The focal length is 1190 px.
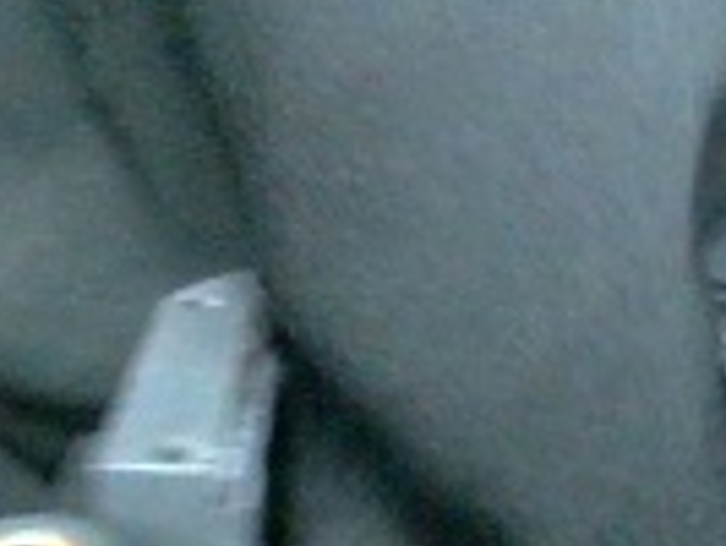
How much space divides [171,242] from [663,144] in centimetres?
4.6

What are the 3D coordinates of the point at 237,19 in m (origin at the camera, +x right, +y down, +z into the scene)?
(-0.009, -0.018, 0.087)

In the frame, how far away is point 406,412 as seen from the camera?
8.2cm

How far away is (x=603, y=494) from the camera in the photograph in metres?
0.080

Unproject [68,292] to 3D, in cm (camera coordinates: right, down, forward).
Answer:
(-2.9, 0.2, 11.5)

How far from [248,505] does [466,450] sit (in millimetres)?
15

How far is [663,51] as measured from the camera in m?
0.088

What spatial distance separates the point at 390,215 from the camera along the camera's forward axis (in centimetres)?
8.3

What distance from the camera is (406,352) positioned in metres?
0.082

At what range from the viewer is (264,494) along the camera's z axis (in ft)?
0.281

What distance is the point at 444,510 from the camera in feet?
0.267

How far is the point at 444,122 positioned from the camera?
0.275 ft

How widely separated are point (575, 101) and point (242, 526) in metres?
0.038

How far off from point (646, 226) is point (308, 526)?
1.27 inches

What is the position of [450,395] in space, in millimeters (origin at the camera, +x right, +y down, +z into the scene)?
(6, 9, 81)

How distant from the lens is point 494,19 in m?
0.085
